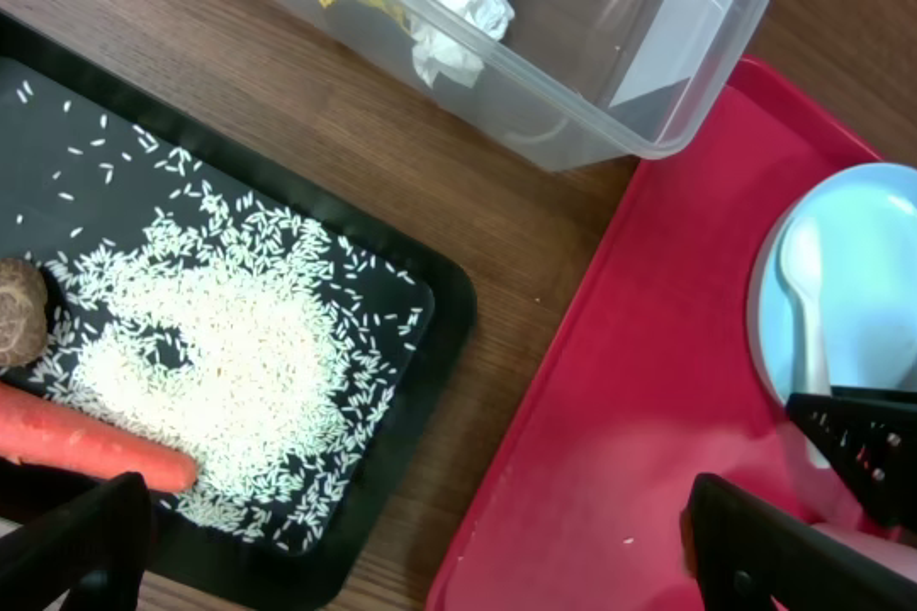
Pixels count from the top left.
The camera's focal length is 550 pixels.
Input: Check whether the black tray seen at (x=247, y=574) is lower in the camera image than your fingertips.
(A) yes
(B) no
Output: (A) yes
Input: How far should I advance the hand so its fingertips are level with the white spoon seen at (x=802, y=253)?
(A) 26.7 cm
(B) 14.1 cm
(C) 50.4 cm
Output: (A) 26.7 cm
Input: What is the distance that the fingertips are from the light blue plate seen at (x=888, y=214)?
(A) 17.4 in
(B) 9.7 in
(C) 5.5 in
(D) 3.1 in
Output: (A) 17.4 in
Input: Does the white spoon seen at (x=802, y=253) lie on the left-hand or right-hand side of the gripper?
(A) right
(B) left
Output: (A) right
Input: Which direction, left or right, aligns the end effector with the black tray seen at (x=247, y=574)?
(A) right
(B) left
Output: (B) left
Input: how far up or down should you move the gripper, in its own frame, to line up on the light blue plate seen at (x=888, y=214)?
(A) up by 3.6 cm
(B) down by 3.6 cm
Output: (B) down by 3.6 cm
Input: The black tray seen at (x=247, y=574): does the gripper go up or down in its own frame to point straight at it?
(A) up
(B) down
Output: (B) down
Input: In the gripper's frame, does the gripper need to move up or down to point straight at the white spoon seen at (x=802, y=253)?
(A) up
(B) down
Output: (B) down
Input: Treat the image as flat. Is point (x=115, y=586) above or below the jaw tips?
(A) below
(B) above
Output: (A) below
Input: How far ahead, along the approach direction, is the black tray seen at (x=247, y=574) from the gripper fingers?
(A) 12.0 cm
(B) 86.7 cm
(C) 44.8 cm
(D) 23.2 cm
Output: (A) 12.0 cm
